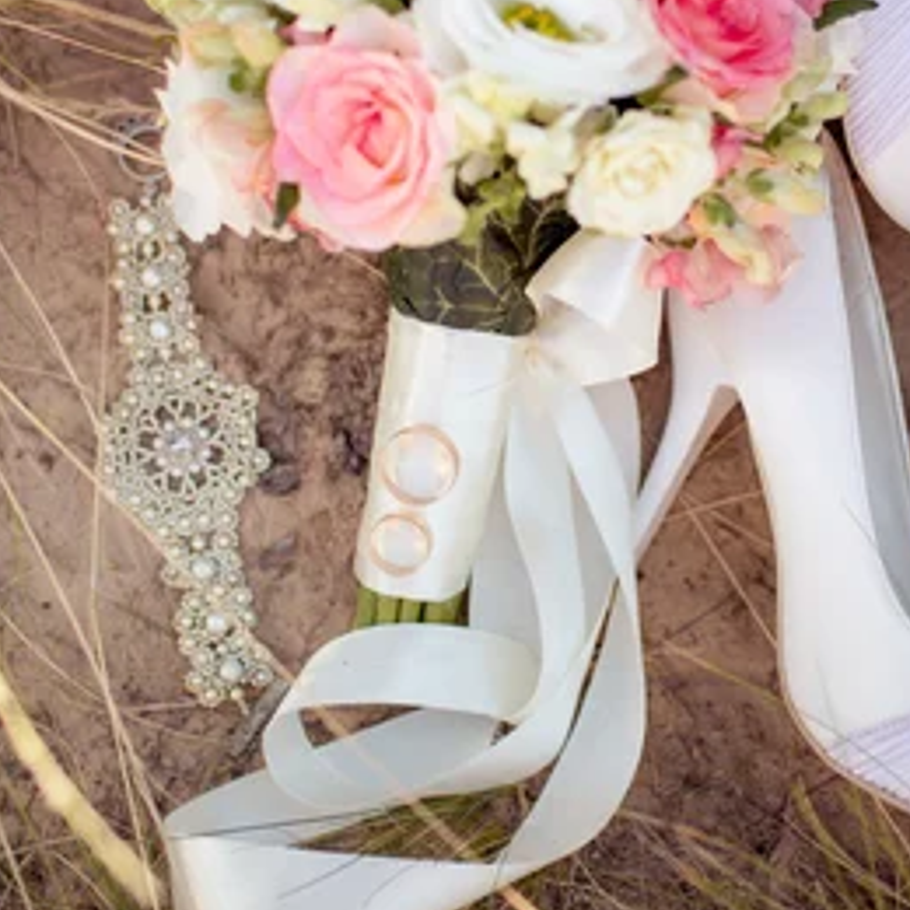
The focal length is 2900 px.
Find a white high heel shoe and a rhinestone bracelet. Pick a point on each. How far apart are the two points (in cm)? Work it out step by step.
White high heel shoe: pixel (890, 593), depth ≈ 84.6 cm
Rhinestone bracelet: pixel (183, 453), depth ≈ 92.0 cm
Gap across the image ≈ 22.2 cm
Depth gap = 92.0 − 84.6 = 7.4 cm
Total distance = √(gap across the image² + depth gap²) = √(22.2² + 7.4²) = 23.4 cm
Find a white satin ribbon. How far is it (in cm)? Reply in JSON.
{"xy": [474, 670], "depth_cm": 85.6}
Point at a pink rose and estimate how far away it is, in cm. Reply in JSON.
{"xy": [365, 134], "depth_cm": 69.5}
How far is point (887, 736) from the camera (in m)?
0.847
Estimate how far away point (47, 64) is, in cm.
92.9
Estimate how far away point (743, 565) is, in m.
0.917
